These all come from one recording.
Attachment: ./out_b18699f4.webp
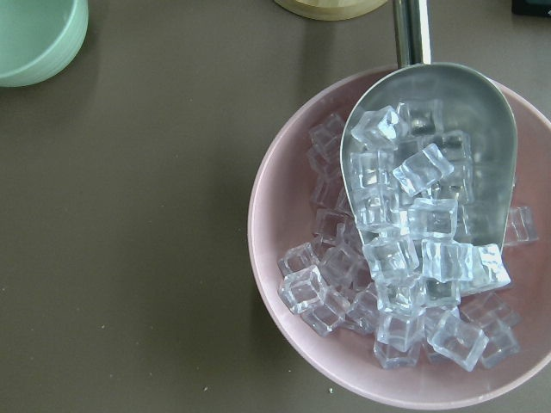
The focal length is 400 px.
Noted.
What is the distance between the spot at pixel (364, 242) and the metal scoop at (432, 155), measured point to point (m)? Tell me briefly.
They're about 0.064 metres apart.
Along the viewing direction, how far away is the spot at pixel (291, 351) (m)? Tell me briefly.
It's roughly 0.317 metres from the lens.
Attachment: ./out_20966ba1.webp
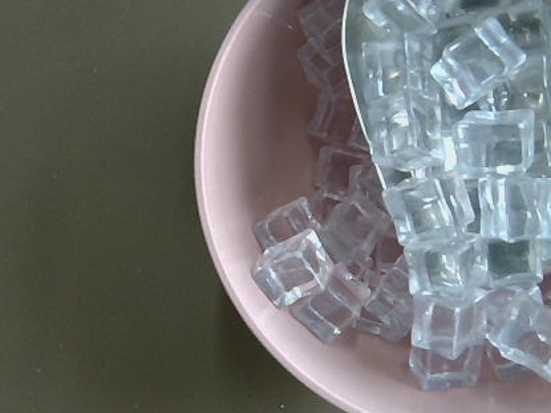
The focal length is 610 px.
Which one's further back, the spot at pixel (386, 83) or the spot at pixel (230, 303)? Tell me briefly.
My answer is the spot at pixel (230, 303).
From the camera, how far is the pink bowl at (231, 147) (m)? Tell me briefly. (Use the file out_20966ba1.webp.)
The camera is 0.245 metres from the pink bowl at (231, 147).
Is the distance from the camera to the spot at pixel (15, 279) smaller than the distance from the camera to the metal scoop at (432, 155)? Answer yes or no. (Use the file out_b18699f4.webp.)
no
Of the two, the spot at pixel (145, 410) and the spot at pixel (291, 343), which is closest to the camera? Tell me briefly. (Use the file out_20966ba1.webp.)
The spot at pixel (291, 343), it seems.
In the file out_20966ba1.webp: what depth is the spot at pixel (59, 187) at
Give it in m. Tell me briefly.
The camera is 0.327 metres from the spot at pixel (59, 187).
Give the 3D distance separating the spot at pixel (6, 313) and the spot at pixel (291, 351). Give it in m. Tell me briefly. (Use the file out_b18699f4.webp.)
Around 0.240 metres.
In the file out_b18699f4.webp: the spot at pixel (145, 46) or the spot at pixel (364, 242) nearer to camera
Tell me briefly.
That's the spot at pixel (364, 242).
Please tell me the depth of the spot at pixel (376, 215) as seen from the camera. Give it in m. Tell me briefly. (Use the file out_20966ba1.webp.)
Somewhere near 0.256 metres.
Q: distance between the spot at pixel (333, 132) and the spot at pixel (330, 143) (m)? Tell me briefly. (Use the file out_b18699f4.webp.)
Roughly 0.009 metres.
